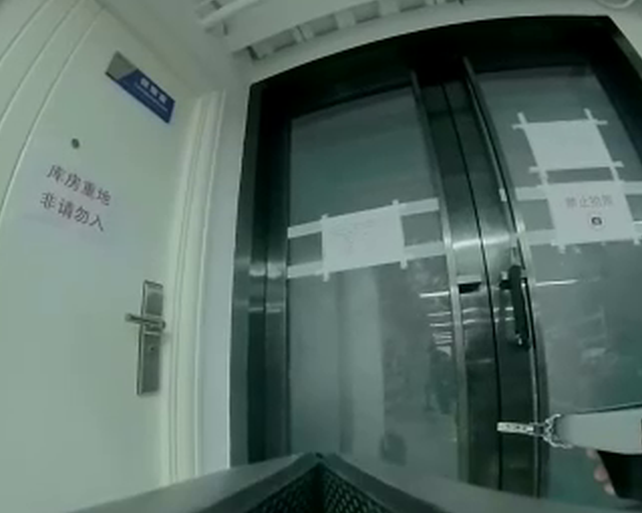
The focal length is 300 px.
Input: Distance of the surface at (226, 159) from the lens, in centimetres? A rough figure will do.
Output: around 123 centimeters
Input: What's the distance from my viewpoint to the surface at (200, 111), in centimetres? A rough figure will do.
Output: around 113 centimeters
Input: How far away from the viewer does the surface at (463, 471) sit, in centimetres? A rough figure will do.
Output: around 73 centimeters
Input: Depth to the surface at (375, 355), please. In centimetres, please. A rough figure will do.
Output: around 99 centimeters
Input: Straight-line distance, the surface at (367, 429) to the surface at (463, 471), in centimetres? A rough figure will do.
Output: around 35 centimeters
Input: How far into the scene is the surface at (427, 234), counting from the camera, in centimetres? A rough figure will do.
Output: around 105 centimeters
